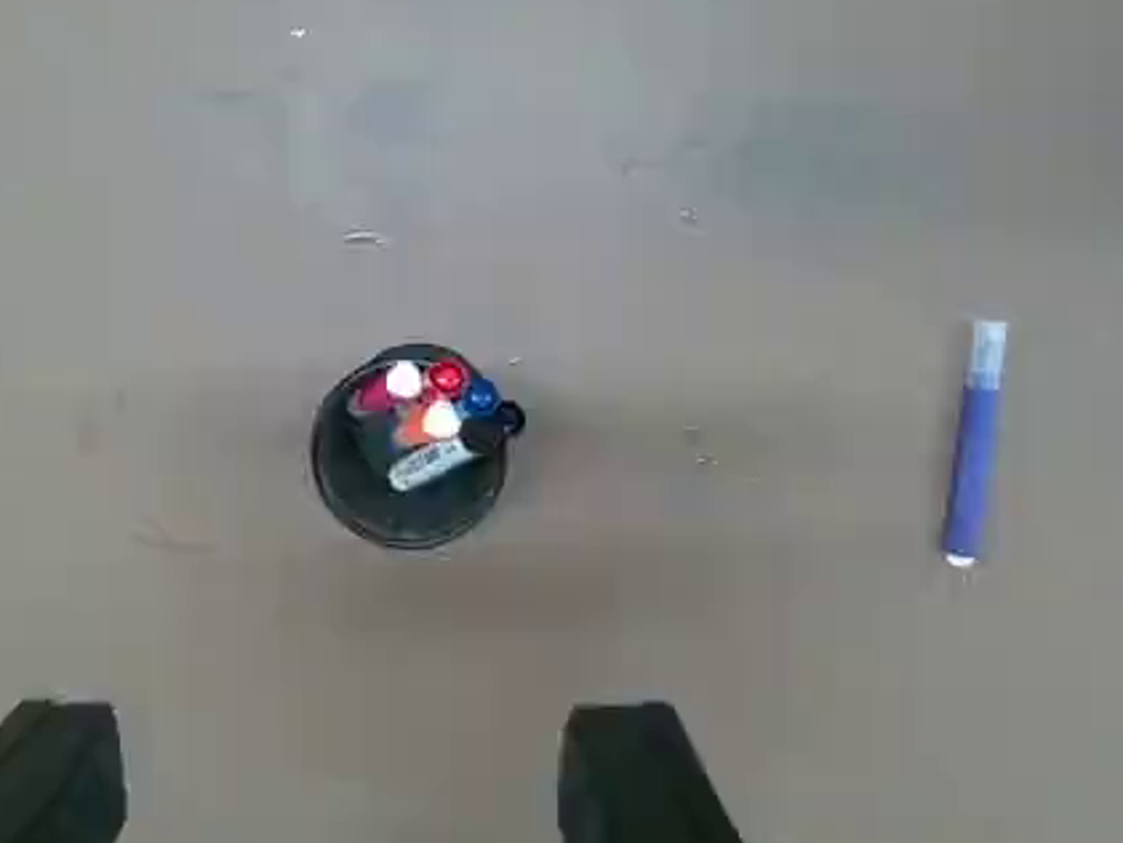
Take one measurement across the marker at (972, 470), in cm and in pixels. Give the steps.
Actual size ≈ 13.4 cm
Edges: (959, 566), (993, 320)
Size in pixels = √((993 − 959)² + (566 − 320)²) = 248 px
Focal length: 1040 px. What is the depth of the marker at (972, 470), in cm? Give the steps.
Depth = focal length × actual size ÷ size in pixels = 1040 × 13.4 ÷ 248 = 56.2 cm
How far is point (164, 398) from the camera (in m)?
0.572
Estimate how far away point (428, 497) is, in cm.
48.1
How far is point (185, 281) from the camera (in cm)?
56.1
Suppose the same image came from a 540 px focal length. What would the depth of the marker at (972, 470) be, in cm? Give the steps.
Depth = focal length × actual size ÷ size in pixels = 540 × 13.4 ÷ 248 = 29.2 cm
